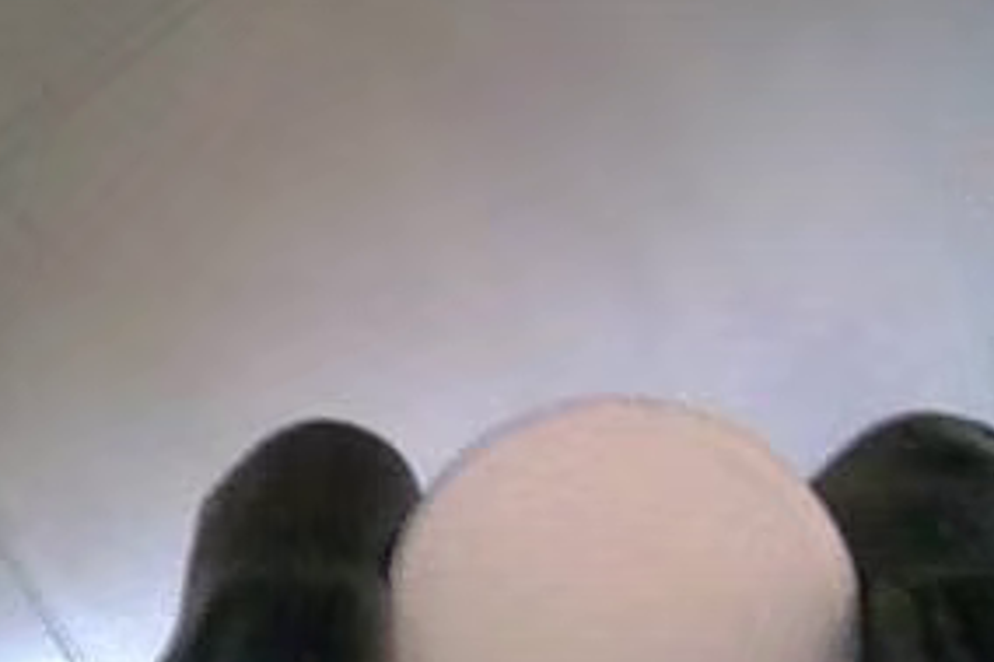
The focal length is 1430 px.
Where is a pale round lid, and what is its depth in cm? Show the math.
Position in the image: (624, 586)
Opposite edges: (397, 639), (855, 639)
Apparent span = 855 − 397 = 458 px
Actual span ≈ 2.6 cm
Distance = focal length × actual span ÷ apparent span = 1430 × 2.6 ÷ 458 = 8.1 cm
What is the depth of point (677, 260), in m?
0.636
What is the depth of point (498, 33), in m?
0.628
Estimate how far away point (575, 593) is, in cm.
8.3
